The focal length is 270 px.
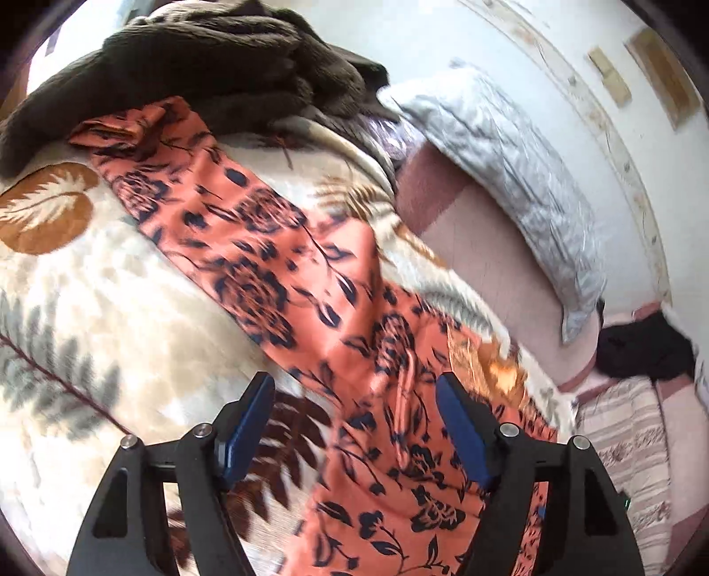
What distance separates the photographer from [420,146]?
1.562ft

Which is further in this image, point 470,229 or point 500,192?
point 470,229

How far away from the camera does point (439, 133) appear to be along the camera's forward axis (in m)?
0.346

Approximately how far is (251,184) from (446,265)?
360 millimetres

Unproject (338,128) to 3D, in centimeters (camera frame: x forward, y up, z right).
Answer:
(38.3, 29.3, -2.5)

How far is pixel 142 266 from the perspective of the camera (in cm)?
15.3

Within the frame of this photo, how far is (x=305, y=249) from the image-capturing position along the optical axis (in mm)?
246

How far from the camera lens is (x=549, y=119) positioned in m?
0.454

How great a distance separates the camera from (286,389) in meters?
0.185

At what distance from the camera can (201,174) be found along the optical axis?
0.209 metres

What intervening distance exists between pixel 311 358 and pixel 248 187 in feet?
0.585

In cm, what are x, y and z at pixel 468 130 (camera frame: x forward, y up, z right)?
(33.0, 27.0, 17.8)

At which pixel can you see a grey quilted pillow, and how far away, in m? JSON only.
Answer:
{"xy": [510, 177], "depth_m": 0.353}

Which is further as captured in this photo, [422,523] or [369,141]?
[369,141]

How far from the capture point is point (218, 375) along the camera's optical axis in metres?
0.148

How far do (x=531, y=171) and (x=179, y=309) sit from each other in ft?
1.642

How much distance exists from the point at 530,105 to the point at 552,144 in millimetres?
122

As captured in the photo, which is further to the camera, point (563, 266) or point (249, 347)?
point (563, 266)
